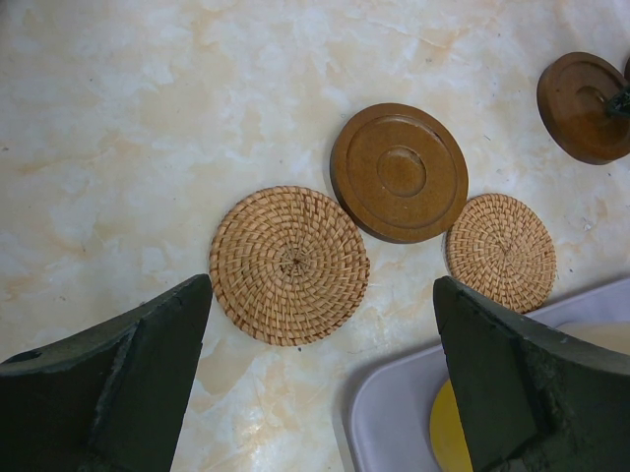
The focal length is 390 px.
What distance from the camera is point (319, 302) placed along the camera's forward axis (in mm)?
256

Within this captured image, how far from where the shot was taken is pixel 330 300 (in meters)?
0.258

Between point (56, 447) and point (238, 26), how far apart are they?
297 mm

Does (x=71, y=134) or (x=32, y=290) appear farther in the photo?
(x=71, y=134)

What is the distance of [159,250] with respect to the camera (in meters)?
0.241

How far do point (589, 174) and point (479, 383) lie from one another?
33.0 cm

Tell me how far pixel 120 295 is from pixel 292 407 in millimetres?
127

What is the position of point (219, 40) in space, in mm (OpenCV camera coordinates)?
(-75, -145, 283)

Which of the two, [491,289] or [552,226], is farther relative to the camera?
[552,226]

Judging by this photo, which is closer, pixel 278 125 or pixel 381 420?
pixel 381 420

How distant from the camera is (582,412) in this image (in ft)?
0.209

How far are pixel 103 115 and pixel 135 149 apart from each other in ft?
0.101

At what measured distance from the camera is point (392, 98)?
310 mm

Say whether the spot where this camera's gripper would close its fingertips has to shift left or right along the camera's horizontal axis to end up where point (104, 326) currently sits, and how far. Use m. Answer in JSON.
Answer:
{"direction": "left", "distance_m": 0.055}

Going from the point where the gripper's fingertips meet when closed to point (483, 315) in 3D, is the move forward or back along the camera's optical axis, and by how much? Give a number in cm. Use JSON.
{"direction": "back", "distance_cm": 4.7}

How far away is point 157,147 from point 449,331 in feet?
0.713

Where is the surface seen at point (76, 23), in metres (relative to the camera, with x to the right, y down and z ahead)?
(-0.166, -0.145, 0.259)

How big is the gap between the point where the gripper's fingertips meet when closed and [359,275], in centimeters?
12.1

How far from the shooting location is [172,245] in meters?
0.244

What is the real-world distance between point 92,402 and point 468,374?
0.321 feet

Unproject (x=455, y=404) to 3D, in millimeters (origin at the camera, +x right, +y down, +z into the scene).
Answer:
(85, 106, 240)

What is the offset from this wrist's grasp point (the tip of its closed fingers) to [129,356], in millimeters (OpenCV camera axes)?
(-45, 9, -60)

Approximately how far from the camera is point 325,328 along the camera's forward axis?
0.253 metres

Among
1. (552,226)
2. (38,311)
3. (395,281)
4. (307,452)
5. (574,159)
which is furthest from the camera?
(574,159)

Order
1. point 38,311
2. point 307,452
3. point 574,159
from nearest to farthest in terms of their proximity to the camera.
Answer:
point 38,311
point 307,452
point 574,159

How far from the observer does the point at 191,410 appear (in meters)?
0.227

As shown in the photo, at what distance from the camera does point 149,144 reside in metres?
0.254
